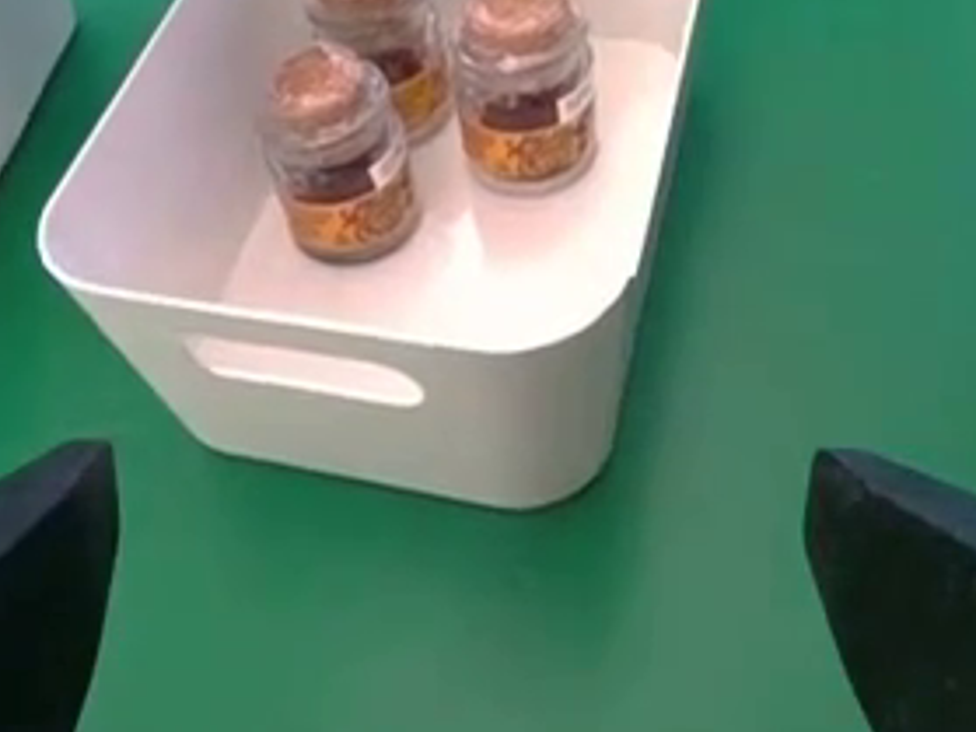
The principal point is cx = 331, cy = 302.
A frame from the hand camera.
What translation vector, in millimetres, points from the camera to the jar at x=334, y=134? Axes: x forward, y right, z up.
(311, 1, 46)

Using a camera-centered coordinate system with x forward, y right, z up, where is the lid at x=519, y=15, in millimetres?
(313, 52, 79)

